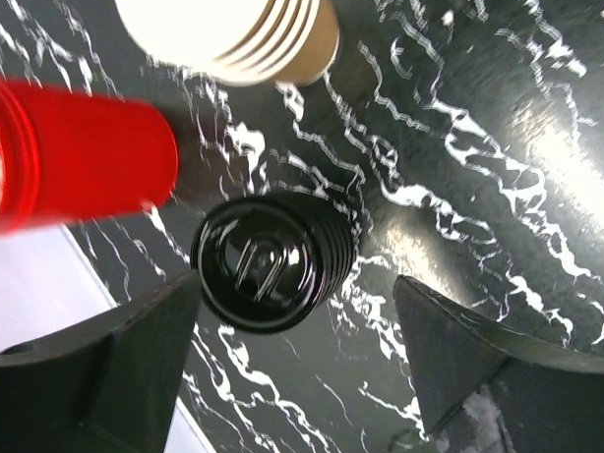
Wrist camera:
range to the point at (562, 78) ... 24 cm
the point at (77, 214) range from camera ... 28 cm
nearer item, the point at (458, 416) vs the point at (513, 59) ... the point at (458, 416)
the point at (361, 426) vs the point at (125, 328) farther ... the point at (361, 426)
the point at (271, 340) camera distance ... 35 cm
